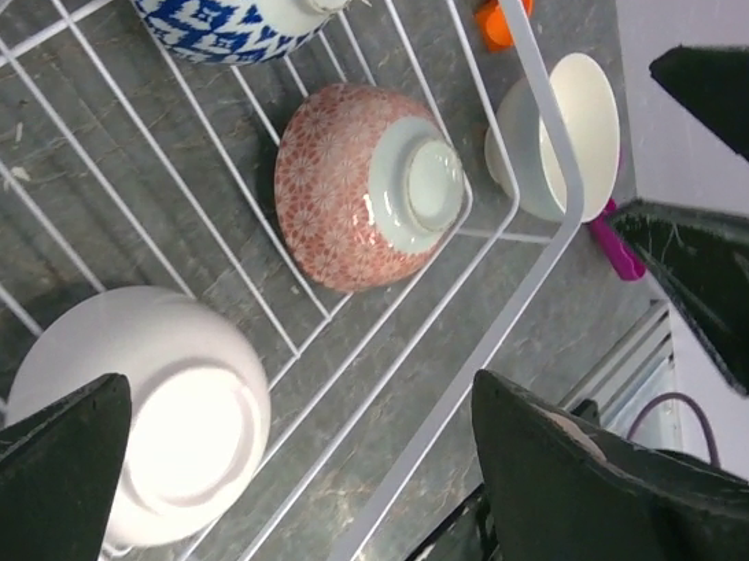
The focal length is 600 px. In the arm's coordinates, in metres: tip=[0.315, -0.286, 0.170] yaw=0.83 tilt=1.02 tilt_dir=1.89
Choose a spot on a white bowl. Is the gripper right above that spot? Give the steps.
White bowl: at (154, 412)
Where the gripper would land: (151, 354)
Offset right in the picture ~ -0.002 m
Offset up in the picture ~ -0.020 m
Picture right, in the arm's axes = (cos(yaw), sin(yaw)) = (cos(0.83), sin(0.83)) = (0.675, 0.738)
Picture up, in the arm's axes = (-sin(yaw), cos(yaw)) = (-0.738, 0.675)
Move = offset right * picture right + offset up * picture up = -0.002 * (0.675, 0.738) + (-0.020) * (-0.738, 0.675) = (0.013, -0.015) m
New position = tip + move = (0.315, -0.286) + (0.013, -0.015) = (0.328, -0.301) m
Length of the move = sqrt(0.013**2 + (-0.015)**2) = 0.01985 m
Lined up (within 0.02 m)? 0.01985 < 0.02, so yes
